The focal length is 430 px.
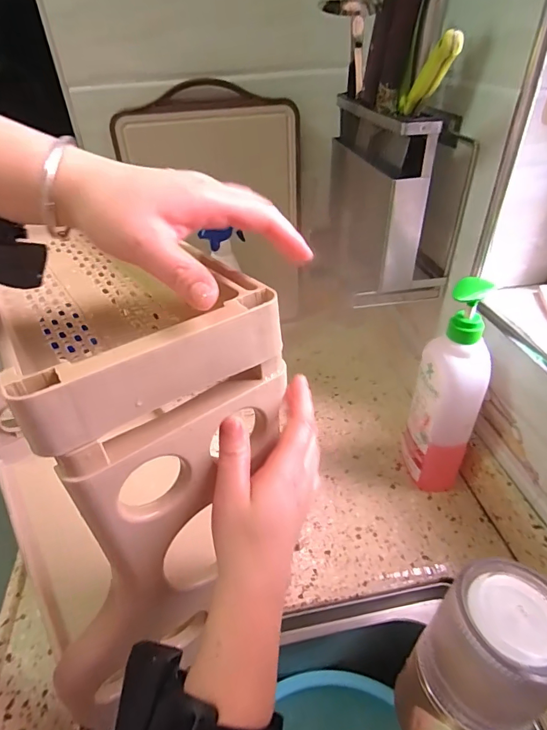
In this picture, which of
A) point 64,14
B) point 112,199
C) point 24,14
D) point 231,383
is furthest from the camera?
point 24,14

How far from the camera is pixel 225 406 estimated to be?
281mm

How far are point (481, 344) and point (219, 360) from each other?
32.9 centimetres

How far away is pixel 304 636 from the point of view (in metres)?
0.476

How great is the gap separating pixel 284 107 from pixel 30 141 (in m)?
0.557

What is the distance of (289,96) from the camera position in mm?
712

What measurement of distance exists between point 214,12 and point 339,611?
2.741 feet

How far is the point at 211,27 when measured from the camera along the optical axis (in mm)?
654

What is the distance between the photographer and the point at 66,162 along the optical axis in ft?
0.800

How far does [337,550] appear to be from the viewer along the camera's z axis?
51.6 cm

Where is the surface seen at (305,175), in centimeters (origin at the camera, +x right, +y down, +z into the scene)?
(5.5, -32.8, 75.7)

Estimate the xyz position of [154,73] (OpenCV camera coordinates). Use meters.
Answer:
(-0.185, -0.451, 0.677)

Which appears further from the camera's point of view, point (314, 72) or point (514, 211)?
point (314, 72)

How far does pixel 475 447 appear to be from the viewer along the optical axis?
56.7 centimetres

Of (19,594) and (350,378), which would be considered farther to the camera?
(350,378)

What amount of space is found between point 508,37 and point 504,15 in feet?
0.068

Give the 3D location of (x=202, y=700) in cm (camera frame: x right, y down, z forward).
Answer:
(-4.1, 19.1, 23.9)

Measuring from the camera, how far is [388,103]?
51.4 centimetres

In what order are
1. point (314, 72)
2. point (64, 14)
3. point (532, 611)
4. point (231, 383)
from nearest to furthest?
point (532, 611) → point (231, 383) → point (64, 14) → point (314, 72)

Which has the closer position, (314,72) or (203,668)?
(203,668)

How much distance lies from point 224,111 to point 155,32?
5.47 inches

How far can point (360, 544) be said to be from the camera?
520 mm

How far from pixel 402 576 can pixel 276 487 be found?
0.309 meters
